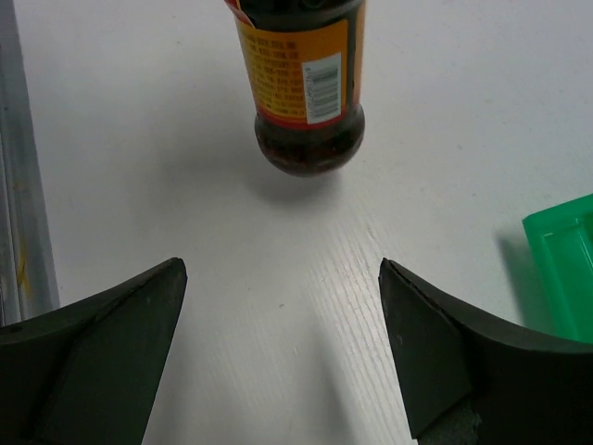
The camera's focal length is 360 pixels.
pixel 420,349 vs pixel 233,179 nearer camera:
pixel 420,349
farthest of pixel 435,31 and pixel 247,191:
pixel 435,31
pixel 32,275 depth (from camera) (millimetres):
242
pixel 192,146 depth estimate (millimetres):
278
